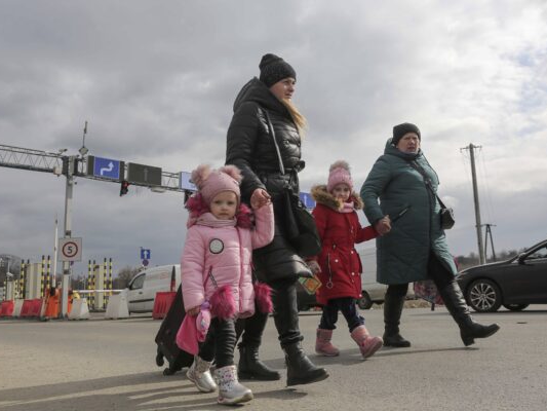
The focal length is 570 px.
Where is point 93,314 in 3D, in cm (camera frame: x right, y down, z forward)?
(-811, 494, 2569)

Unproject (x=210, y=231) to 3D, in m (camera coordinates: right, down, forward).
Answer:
(-0.36, 0.15, 3.26)

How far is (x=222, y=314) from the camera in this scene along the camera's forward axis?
3128mm

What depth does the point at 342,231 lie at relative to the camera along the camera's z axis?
461 centimetres

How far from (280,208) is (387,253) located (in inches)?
76.3

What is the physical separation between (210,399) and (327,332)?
5.69ft

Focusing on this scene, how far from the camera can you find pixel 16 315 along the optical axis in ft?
86.3

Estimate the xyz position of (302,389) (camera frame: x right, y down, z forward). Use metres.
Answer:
(0.17, 1.09, 3.33)

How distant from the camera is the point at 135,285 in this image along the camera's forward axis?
70.9ft

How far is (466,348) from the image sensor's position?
16.0 ft

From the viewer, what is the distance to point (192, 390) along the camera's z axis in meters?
3.54

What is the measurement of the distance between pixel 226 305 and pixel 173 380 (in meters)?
1.20

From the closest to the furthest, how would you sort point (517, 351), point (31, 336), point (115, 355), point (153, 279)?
point (517, 351) → point (115, 355) → point (31, 336) → point (153, 279)

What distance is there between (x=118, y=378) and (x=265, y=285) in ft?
5.11

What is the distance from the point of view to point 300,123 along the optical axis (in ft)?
13.1

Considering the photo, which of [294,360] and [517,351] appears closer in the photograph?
[294,360]

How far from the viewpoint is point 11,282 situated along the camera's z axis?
46.2 meters

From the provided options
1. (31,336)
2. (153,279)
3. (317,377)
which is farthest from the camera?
(153,279)

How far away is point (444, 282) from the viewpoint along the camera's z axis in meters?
5.02

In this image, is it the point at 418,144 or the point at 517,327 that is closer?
the point at 418,144

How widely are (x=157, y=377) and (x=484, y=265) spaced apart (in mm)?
8269

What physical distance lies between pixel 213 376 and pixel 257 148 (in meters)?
1.46

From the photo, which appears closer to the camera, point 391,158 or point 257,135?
point 257,135
